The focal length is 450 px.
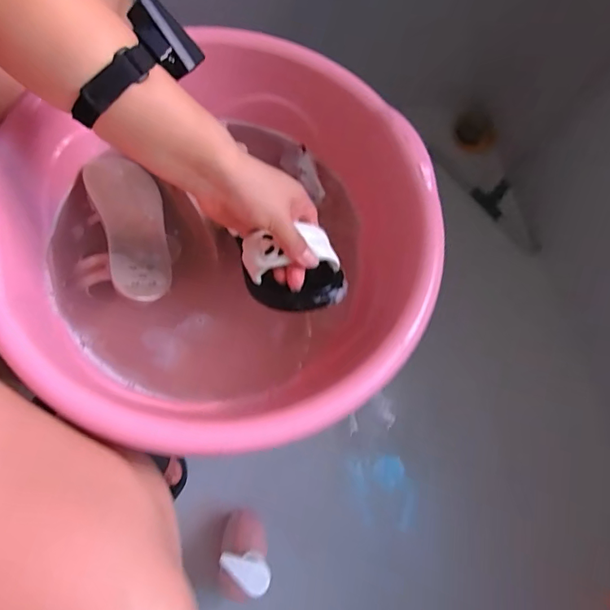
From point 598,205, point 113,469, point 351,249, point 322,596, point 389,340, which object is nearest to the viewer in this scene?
point 113,469

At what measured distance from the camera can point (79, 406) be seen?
0.352 m

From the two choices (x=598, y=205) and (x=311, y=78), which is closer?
(x=311, y=78)

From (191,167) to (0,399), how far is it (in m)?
0.239

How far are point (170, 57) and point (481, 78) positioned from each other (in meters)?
0.944

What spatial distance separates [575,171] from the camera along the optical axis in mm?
976

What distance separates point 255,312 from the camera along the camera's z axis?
508 mm

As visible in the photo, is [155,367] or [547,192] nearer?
[155,367]

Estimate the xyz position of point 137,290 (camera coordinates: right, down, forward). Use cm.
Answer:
(-18.5, -1.6, 47.3)

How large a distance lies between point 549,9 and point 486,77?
0.565 ft

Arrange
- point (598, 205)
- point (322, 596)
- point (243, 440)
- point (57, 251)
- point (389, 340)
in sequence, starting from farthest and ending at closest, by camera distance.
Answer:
point (322, 596)
point (598, 205)
point (57, 251)
point (389, 340)
point (243, 440)

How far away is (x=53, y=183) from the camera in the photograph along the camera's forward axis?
47.5 centimetres

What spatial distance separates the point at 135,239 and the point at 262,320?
0.592 feet

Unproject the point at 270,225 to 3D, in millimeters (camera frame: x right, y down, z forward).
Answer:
(-31, -70, 385)

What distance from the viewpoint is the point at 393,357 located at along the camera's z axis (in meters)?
0.419

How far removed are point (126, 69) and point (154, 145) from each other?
61mm

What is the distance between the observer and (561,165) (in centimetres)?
99.1

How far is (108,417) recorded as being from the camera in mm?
351

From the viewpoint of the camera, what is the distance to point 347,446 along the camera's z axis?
3.859ft

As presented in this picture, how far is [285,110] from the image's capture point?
55.6cm

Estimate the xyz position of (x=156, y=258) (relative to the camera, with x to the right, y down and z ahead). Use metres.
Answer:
(-0.176, -0.055, 0.504)

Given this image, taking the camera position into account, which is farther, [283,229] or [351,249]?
[351,249]

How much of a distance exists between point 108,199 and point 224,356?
0.785 ft
